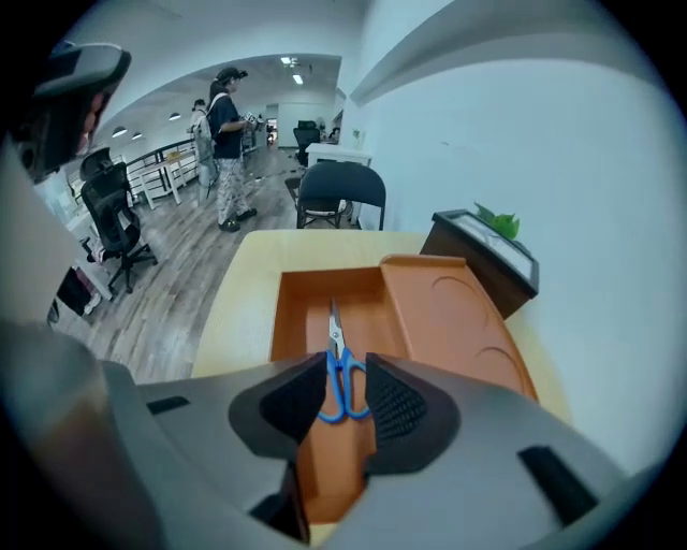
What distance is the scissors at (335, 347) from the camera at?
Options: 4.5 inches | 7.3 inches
7.3 inches
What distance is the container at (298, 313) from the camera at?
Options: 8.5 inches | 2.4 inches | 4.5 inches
8.5 inches
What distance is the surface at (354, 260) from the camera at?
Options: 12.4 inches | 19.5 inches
12.4 inches
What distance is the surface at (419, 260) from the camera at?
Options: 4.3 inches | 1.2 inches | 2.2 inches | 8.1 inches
8.1 inches
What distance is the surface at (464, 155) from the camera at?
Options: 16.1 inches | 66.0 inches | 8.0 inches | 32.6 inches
16.1 inches
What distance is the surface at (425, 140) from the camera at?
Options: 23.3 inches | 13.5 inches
23.3 inches
